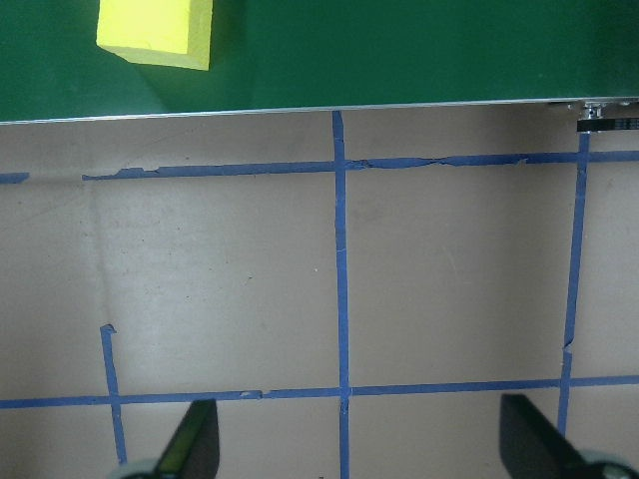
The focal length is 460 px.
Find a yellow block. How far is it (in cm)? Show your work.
Position in the image: (155, 31)
Opposite edges: (96, 35), (211, 35)
Size in the image = 211 - 96 = 115 px
Physical size ≈ 8.0 cm
Distance from the camera = focal length × physical size / size in the image = 460 × 8.0 / 115 = 32.0 cm
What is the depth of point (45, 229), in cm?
48.5
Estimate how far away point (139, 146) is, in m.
0.471
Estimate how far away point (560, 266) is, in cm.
50.2
